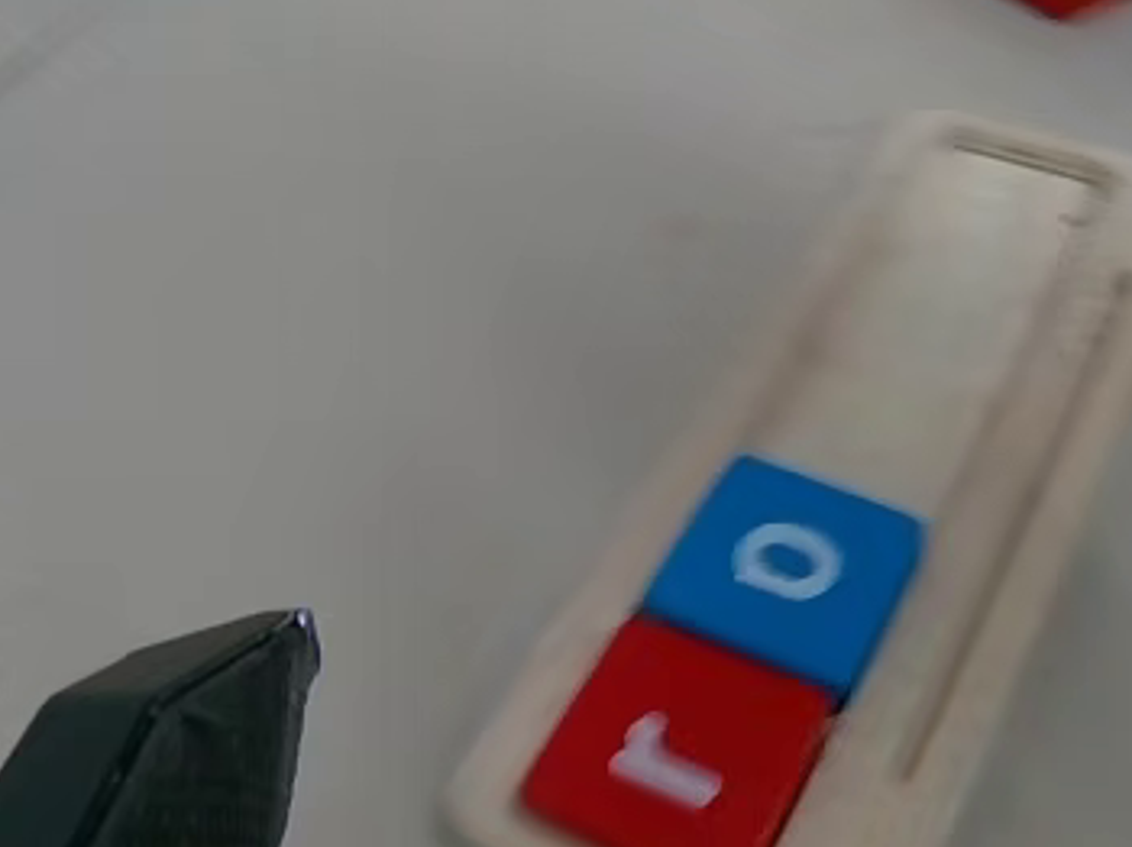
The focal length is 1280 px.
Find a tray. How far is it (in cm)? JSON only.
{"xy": [1033, 350], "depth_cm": 21.9}
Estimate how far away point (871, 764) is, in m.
0.176
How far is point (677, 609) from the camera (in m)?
0.186
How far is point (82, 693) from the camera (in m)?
0.078
